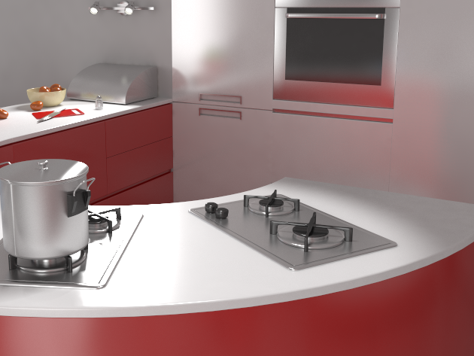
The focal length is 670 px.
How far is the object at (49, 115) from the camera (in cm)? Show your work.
Edges: (38, 122), (62, 109)
Real size ≈ 13.0 cm
Size in the image = sqrt((62 - 38)^2 + (122 - 109)^2) = 27 px
Distance = focal length * real size / size in the image = 670 * 13.0 / 27 = 322.6 cm
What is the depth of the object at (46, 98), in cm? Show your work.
Edges: (27, 94), (65, 96)
Real size ≈ 20.1 cm
Size in the image = sqrt((65 - 27)^2 + (96 - 94)^2) = 38 px
Distance = focal length * real size / size in the image = 670 * 20.1 / 38 = 354.4 cm
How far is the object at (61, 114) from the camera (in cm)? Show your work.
Edges: (33, 116), (82, 111)
Real size ≈ 23.7 cm
Size in the image = sqrt((82 - 33)^2 + (116 - 111)^2) = 49 px
Distance = focal length * real size / size in the image = 670 * 23.7 / 49 = 324.1 cm
